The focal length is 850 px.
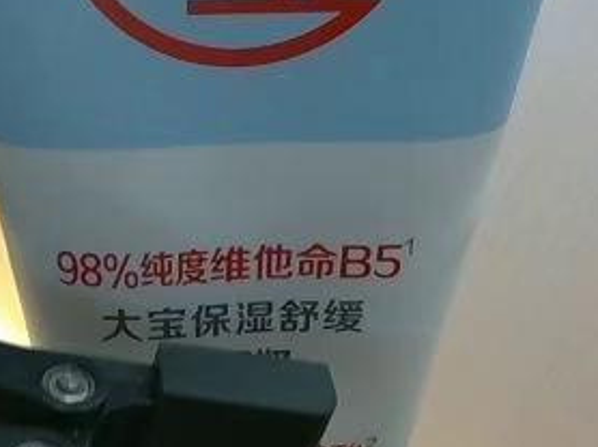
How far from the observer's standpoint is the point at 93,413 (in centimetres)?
8.0

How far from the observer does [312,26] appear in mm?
80

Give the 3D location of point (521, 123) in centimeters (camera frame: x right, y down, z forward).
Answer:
(9.5, -4.3, 38.9)

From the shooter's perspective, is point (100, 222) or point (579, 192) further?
point (579, 192)

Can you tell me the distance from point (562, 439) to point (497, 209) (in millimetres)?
109

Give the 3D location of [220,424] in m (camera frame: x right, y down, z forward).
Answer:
(-0.008, 0.020, 0.084)

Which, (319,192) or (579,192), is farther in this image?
(579,192)

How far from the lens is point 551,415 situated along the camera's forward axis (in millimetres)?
404

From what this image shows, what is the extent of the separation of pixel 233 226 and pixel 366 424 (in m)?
0.037

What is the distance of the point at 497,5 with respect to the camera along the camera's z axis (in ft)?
0.277

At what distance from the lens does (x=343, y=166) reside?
8.9 centimetres

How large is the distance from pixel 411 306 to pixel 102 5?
5.1cm

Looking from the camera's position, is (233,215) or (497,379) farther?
(497,379)

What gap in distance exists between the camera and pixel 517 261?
15.70 inches

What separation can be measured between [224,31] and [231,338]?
1.40 inches

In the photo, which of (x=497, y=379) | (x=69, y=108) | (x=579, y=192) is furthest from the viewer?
(x=497, y=379)

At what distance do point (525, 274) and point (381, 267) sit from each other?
1.031 feet

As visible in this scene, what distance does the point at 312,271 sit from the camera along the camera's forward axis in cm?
9.5

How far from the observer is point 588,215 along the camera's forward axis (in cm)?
38.3

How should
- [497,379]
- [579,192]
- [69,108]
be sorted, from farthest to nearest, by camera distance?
[497,379] → [579,192] → [69,108]

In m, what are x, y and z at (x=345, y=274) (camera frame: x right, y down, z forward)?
(0.005, 0.006, 0.097)

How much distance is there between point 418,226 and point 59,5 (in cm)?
4.5

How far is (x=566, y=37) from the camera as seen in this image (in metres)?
0.375
